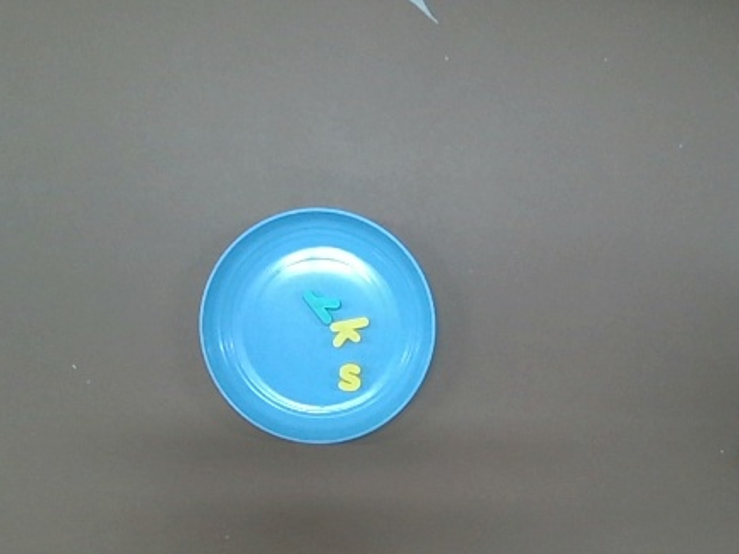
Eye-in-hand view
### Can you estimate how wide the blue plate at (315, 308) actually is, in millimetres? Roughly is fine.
196 mm, roughly.

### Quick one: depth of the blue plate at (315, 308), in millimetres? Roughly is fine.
The blue plate at (315, 308) sits about 565 mm away.

